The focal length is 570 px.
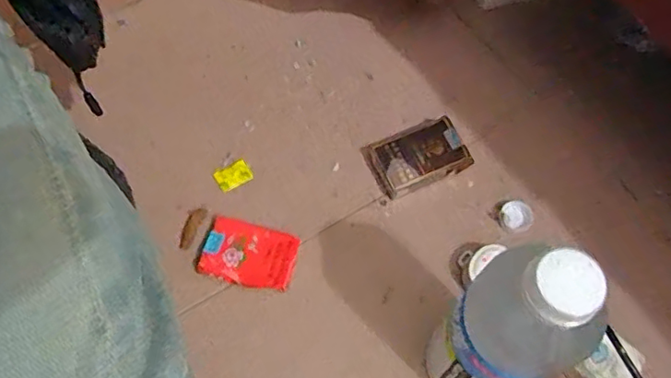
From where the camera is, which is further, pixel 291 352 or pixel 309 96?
pixel 309 96

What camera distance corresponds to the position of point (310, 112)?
2.098ft

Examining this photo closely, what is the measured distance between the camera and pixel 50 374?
18.7 cm

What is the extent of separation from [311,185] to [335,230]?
0.179 feet

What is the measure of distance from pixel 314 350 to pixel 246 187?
17.8cm

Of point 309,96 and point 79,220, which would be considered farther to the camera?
point 309,96

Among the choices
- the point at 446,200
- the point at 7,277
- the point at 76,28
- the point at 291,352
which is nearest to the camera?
the point at 7,277

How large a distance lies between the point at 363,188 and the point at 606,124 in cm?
26.9

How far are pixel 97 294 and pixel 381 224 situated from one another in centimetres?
38.9

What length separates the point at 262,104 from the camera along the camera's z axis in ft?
2.101

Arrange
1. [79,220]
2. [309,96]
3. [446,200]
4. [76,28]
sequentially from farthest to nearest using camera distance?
[309,96]
[446,200]
[76,28]
[79,220]

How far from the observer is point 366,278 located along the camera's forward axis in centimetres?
55.1

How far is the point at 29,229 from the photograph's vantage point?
20.5cm

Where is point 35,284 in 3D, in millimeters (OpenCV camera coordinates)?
(-104, 33, 197)

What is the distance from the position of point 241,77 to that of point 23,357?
505mm

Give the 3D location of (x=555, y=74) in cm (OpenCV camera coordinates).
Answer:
(24.6, -12.8, 63.9)

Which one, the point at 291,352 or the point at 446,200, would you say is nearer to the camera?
the point at 291,352

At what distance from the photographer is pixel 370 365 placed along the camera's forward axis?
1.701ft

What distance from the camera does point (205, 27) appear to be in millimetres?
691

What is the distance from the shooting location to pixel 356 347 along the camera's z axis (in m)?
0.527

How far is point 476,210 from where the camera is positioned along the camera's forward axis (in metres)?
0.581

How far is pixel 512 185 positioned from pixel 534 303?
1.007ft

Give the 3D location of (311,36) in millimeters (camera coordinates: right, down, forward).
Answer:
(-29, -181, 679)
